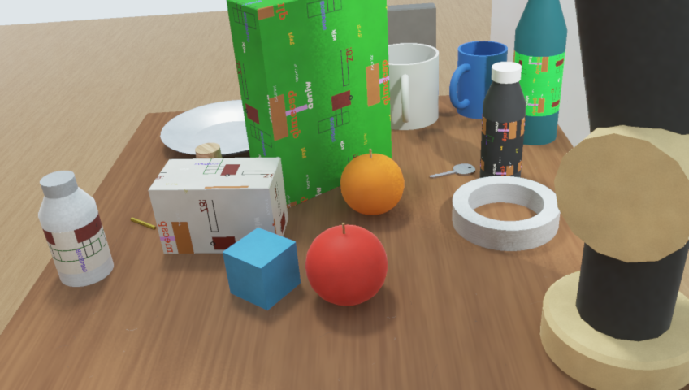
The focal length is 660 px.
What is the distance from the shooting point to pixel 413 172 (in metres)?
0.787

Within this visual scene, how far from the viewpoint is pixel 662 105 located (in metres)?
0.392

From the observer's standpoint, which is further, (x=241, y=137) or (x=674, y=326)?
(x=241, y=137)

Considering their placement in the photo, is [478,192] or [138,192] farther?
[138,192]

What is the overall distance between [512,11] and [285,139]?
1.994m

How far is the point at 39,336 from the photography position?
22.61 inches

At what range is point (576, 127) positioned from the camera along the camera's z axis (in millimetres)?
2271

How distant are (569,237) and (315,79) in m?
0.304

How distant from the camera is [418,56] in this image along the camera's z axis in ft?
3.037

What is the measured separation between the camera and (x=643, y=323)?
18.32 inches

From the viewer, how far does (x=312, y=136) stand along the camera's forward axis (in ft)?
2.350

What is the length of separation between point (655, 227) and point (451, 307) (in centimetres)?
20.9

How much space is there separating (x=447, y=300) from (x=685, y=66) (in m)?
0.279

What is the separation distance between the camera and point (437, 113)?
913 mm

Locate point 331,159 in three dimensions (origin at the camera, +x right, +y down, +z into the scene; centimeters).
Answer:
(-1.5, -4.0, 74.6)

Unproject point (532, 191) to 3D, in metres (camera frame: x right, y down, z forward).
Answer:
(0.197, -0.004, 0.689)

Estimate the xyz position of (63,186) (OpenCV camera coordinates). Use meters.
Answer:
(-0.253, -0.008, 0.594)

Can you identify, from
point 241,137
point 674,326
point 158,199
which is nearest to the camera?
point 674,326

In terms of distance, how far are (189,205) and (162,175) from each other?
0.048m

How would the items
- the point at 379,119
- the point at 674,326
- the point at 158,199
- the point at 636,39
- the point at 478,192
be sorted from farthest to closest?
1. the point at 379,119
2. the point at 478,192
3. the point at 158,199
4. the point at 674,326
5. the point at 636,39

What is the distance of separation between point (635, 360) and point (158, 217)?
44.1 centimetres

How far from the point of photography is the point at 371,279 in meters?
0.552
